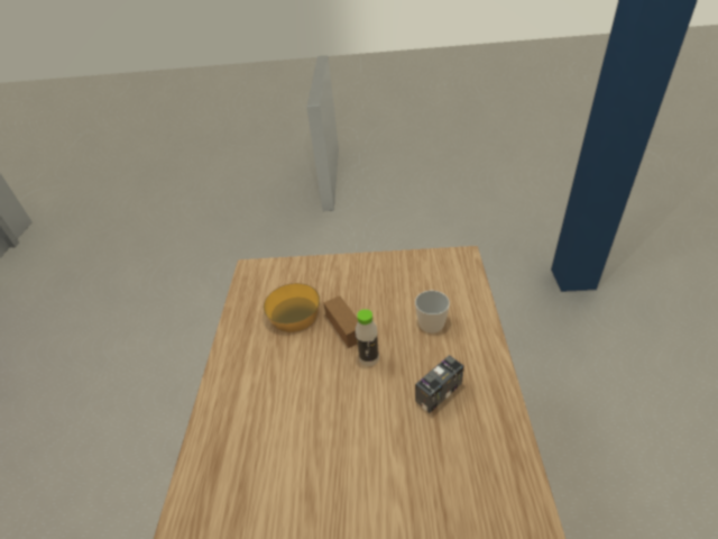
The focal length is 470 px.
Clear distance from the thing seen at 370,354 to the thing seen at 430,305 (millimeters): 108
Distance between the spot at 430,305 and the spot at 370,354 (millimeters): 195
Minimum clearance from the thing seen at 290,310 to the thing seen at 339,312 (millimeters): 10
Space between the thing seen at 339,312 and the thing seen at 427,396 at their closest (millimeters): 182
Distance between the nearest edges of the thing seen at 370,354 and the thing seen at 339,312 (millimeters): 24
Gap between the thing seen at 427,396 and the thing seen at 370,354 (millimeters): 119
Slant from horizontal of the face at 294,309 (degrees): 0
